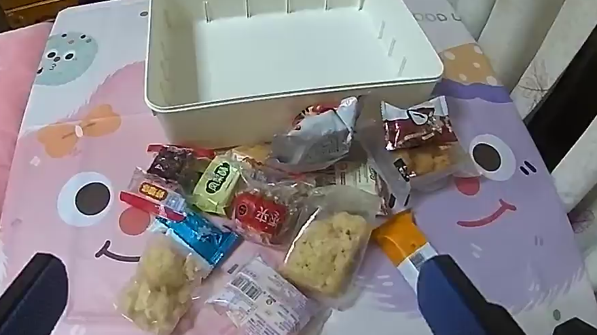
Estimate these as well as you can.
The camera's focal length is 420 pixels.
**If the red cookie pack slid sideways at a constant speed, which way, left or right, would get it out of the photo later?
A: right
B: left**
B

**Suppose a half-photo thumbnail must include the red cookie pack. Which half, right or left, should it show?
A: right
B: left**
A

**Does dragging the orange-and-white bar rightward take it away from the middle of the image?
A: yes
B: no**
A

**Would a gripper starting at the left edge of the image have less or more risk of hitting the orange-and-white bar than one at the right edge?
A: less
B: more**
A

